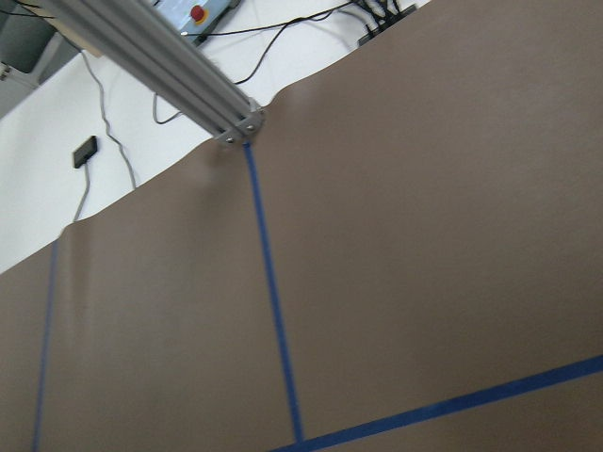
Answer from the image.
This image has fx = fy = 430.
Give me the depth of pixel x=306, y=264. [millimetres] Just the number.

413

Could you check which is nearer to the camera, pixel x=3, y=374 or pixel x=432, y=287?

pixel x=432, y=287

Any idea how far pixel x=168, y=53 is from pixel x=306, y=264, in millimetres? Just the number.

236

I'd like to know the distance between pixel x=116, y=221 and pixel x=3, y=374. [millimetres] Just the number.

226

